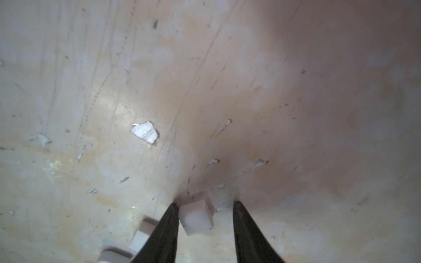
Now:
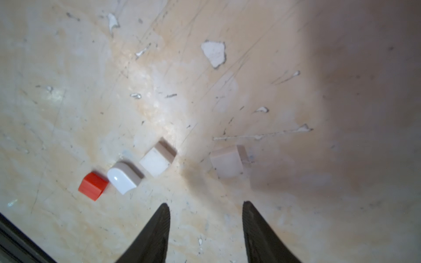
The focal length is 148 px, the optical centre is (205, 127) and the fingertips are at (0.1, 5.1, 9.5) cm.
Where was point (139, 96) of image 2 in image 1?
[96, 190]
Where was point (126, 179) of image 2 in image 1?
out of view
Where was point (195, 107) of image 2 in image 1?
[151, 181]
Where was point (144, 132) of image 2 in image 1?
[114, 217]
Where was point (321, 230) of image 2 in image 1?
[324, 241]
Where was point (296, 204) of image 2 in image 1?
[288, 228]
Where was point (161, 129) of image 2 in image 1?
[129, 210]
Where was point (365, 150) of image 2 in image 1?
[328, 161]
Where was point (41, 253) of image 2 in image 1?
out of view
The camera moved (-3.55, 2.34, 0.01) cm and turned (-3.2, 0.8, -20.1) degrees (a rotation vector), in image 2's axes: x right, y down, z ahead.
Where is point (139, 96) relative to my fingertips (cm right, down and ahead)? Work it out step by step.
In image 1: (96, 190)
Lens distortion: small
Corrected for the turn = (96, 190) rotated by (3.2, -0.8, 20.1) degrees = (81, 140)
Disparity in x = 81 - 139 = -58 px
Pixels from centre = 81 - 205 = -124 px
Depth = (focal length · move right - pixels from centre · move ahead) / disparity = (148 · (-3.55) - (-124) · 0.01) / (-58) = (-525.4 - (-1.24)) / (-58) = -524.16 / (-58) = 9.0 cm
Right of the camera ≈ -4.0 cm
Down from the camera ≈ -1.7 cm
From the fingertips = (right, down, depth) - fingertips = (-4.0, -1.7, 9.0) - (0.1, 5.1, 9.5) = (-4.1, -6.8, -0.5) cm
Would the fingertips close on that exact spot? no
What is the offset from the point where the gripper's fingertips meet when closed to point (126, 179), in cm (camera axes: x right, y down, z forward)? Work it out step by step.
In image 1: out of view, so can't triangulate
Estimated depth ≈ 10.7 cm
Right of the camera ≈ -5.8 cm
Down from the camera ≈ 3.5 cm
From the fingertips = (right, down, depth) - fingertips = (-5.8, 3.5, 10.7) - (0.1, 5.1, 9.5) = (-5.9, -1.6, 1.2) cm
Would the fingertips close on that exact spot? no
